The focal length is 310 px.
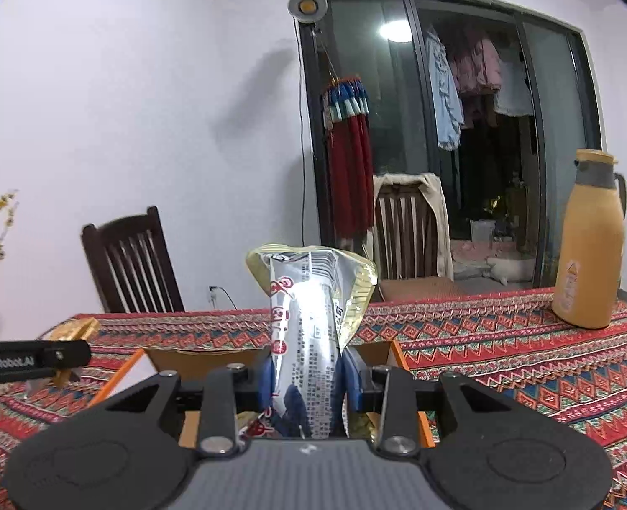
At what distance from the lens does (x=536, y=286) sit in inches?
76.51

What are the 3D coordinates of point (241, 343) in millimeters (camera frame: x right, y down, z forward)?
(-121, 147, 501)

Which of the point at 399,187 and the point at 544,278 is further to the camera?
the point at 544,278

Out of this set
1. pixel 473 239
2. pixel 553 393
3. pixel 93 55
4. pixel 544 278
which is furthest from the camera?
pixel 473 239

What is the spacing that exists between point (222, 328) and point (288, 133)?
1472 mm

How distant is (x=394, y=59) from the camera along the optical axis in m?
1.713

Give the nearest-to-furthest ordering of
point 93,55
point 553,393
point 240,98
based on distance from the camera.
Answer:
1. point 553,393
2. point 93,55
3. point 240,98

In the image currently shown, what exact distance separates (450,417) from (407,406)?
0.012 metres

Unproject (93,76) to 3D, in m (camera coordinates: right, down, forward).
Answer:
(-0.720, -0.615, 0.713)

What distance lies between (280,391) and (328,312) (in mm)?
39

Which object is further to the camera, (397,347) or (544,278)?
(544,278)

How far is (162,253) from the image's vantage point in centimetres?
111.7

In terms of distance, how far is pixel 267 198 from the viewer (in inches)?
72.54

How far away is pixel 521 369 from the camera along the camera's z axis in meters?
0.337

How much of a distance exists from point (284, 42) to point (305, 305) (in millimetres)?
1998

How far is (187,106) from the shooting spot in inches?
55.42

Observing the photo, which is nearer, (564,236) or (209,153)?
(564,236)

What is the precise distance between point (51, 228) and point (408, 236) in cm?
149.3

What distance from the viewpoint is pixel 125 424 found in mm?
53

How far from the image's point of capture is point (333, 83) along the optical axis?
1.305 m

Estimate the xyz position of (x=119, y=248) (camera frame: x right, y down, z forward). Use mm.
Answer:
(-634, -31, 877)

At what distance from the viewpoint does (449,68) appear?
208.8 centimetres

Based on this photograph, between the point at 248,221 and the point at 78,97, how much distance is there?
1.284m
